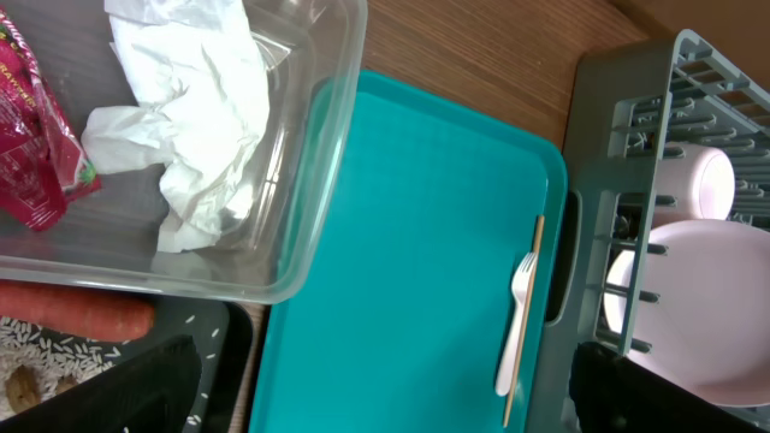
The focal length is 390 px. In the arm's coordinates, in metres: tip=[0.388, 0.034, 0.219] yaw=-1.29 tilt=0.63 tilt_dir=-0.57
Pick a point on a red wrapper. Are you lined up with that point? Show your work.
Red wrapper: pixel (46, 170)
Spot straight below the gripper: (240, 247)
Offset right in the picture: about -0.106 m
Offset up in the picture: about 0.052 m
Picture right, in the arm's axes = (cos(yaw), sin(yaw)) = (cos(-1.29), sin(-1.29)) = (0.277, -0.961)
Picture up, in the arm's axes = (-sin(yaw), cos(yaw)) = (0.961, 0.277)
Move = offset right * picture right + offset up * picture up = -0.106 * (0.277, -0.961) + 0.052 * (0.961, 0.277) = (0.021, 0.116) m
Goal = tip + move = (0.388, 0.034) + (0.021, 0.116) = (0.409, 0.150) m
Distance to move = sqrt(0.021^2 + 0.116^2) = 0.118 m
Lined up (within 0.02 m)? 0.118 >= 0.02, so no
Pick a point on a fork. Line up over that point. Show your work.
Fork: pixel (520, 284)
Spot straight below the gripper: (240, 247)
Offset right in the picture: about 0.288 m
Offset up in the picture: about -0.056 m
Picture right, in the arm's axes = (cos(yaw), sin(yaw)) = (cos(-1.29), sin(-1.29)) = (0.277, -0.961)
Picture up, in the arm's axes = (-sin(yaw), cos(yaw)) = (0.961, 0.277)
Move = offset right * picture right + offset up * picture up = 0.288 * (0.277, -0.961) + (-0.056) * (0.961, 0.277) = (0.026, -0.292) m
Goal = tip + move = (0.388, 0.034) + (0.026, -0.292) = (0.414, -0.258) m
Distance to move = sqrt(0.026^2 + (-0.292)^2) = 0.293 m
Lined up to begin with (within 0.02 m)? 0.293 >= 0.02, so no
